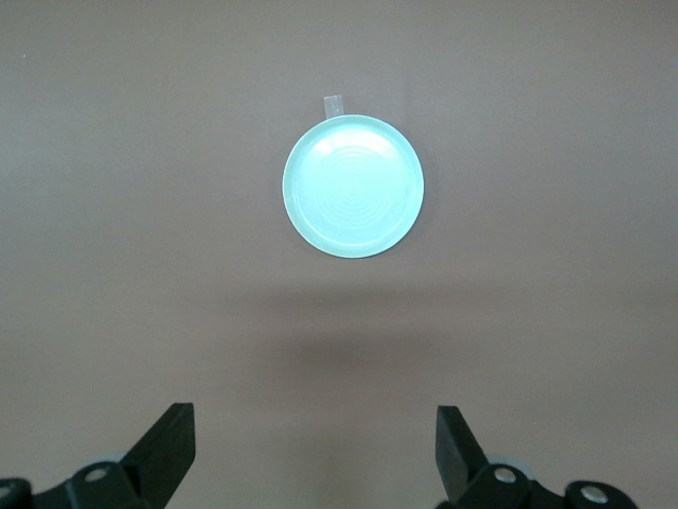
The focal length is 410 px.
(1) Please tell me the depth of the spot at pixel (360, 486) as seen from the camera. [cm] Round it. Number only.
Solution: 62
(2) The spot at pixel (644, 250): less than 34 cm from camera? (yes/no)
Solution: No.
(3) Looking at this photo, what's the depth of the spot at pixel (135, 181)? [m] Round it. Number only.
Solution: 0.56
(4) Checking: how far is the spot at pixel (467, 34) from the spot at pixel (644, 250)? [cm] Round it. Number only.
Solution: 36
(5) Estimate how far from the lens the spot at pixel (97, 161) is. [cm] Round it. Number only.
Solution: 56
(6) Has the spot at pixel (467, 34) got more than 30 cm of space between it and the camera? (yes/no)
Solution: Yes.
